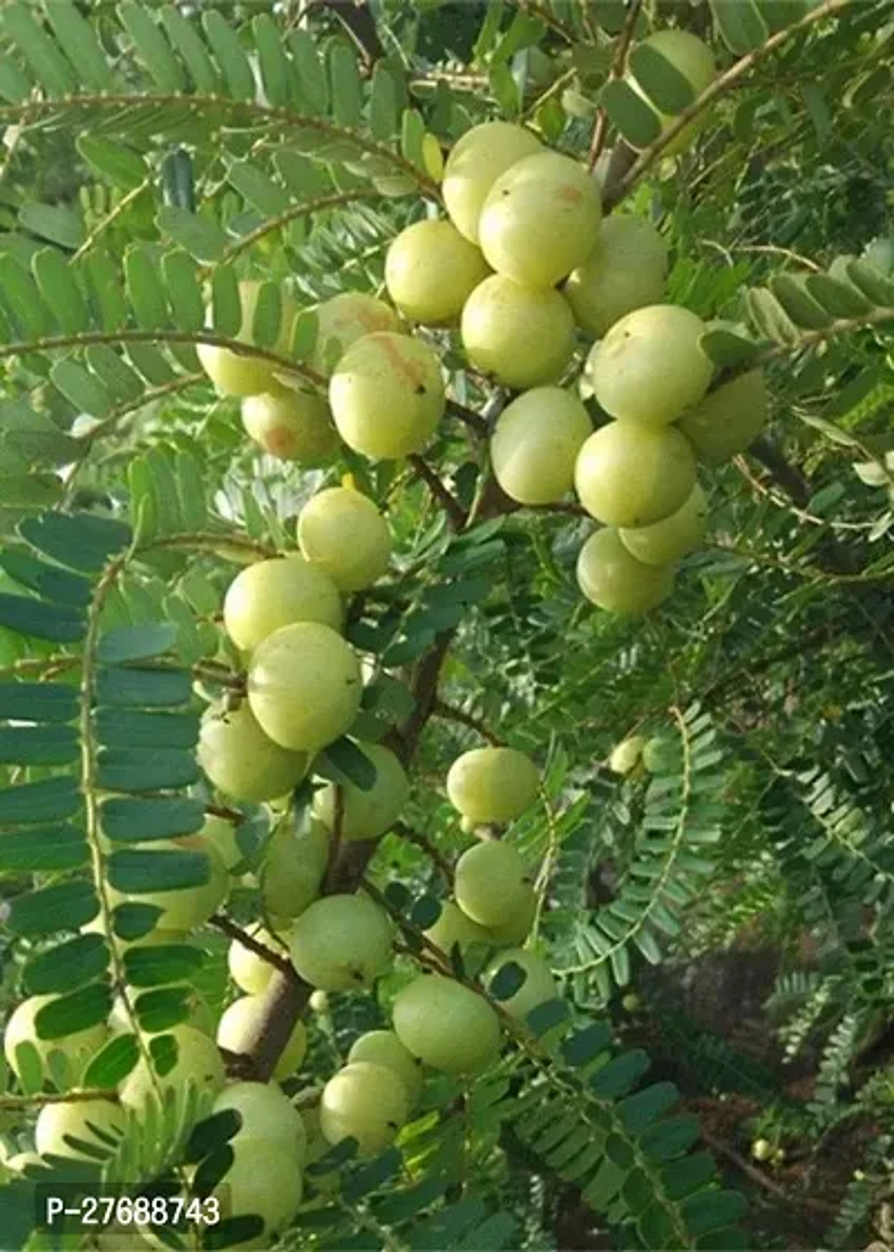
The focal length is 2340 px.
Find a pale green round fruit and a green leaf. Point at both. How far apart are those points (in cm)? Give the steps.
Pale green round fruit: pixel (539, 220), depth ≈ 57.7 cm
Green leaf: pixel (150, 819), depth ≈ 52.2 cm
Gap in the image plane ≈ 16.8 cm
Depth gap = 57.7 − 52.2 = 5.5 cm
Total distance = √(gap in the image plane² + depth gap²) = √(16.8² + 5.5²) = 17.7 cm
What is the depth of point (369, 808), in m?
0.587
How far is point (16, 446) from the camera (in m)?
0.597
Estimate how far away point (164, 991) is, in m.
0.527
